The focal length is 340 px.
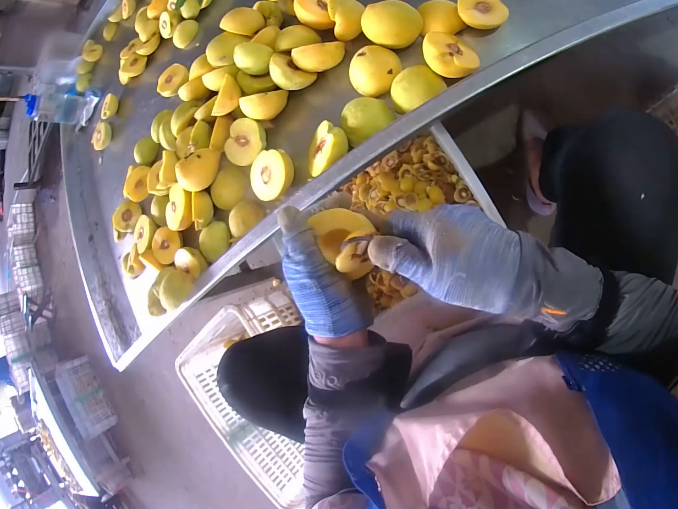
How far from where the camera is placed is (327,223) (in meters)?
0.293

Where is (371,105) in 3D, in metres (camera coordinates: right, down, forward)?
(0.033, -0.174, 0.365)

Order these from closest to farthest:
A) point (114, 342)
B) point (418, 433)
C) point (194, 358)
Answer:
point (418, 433)
point (114, 342)
point (194, 358)

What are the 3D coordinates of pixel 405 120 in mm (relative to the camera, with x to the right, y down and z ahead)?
(65, -140, 328)

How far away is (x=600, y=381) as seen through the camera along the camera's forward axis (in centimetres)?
16.6

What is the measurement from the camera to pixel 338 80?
0.430 m

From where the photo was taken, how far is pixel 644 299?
7.59 inches

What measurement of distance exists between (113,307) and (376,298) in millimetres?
673

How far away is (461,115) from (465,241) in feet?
1.837

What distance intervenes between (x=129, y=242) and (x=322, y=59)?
562 mm

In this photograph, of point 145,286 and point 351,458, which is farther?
point 145,286

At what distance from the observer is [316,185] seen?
377mm

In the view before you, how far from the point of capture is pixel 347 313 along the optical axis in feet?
0.940

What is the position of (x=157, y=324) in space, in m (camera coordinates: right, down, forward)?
(-0.340, 0.122, 0.550)

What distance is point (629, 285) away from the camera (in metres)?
0.204

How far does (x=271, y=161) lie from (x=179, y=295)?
0.801ft

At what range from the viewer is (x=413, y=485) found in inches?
7.73

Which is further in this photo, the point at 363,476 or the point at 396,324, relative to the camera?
the point at 396,324

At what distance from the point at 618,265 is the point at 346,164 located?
0.293 m

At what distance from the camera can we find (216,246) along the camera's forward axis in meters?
0.490

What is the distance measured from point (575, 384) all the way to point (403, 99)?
1.074 feet

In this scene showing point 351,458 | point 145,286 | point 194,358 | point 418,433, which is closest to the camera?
point 418,433
